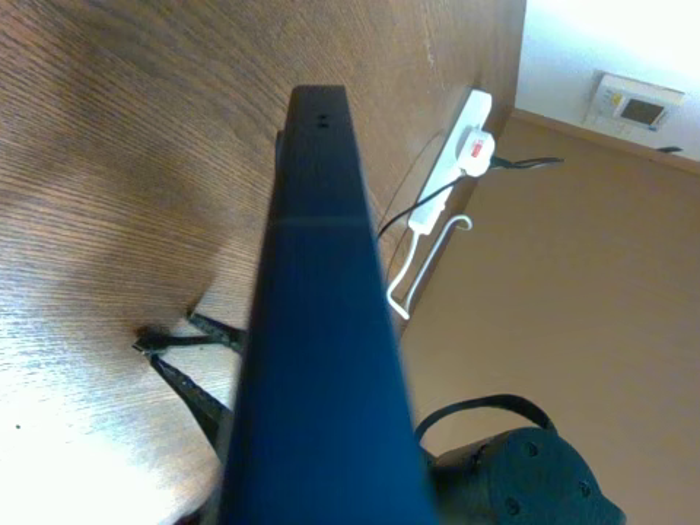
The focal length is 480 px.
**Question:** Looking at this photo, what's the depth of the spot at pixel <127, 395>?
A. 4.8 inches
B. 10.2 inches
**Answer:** B. 10.2 inches

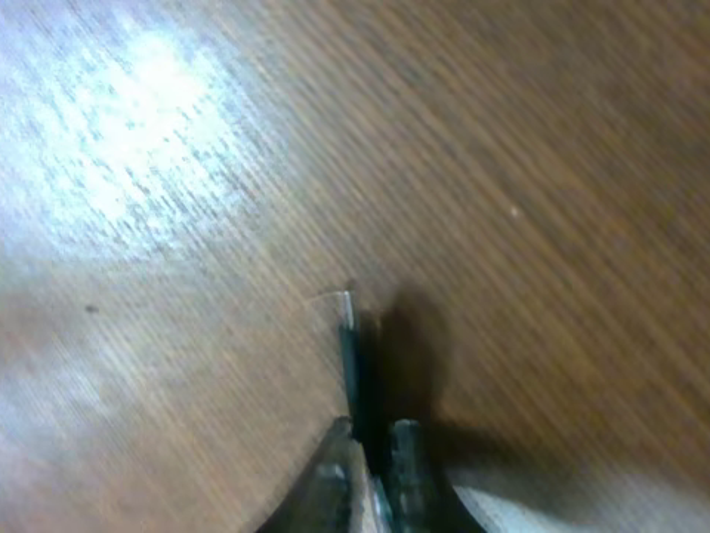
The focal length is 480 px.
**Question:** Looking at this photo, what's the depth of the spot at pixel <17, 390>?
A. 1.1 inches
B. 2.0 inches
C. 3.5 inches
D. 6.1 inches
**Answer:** D. 6.1 inches

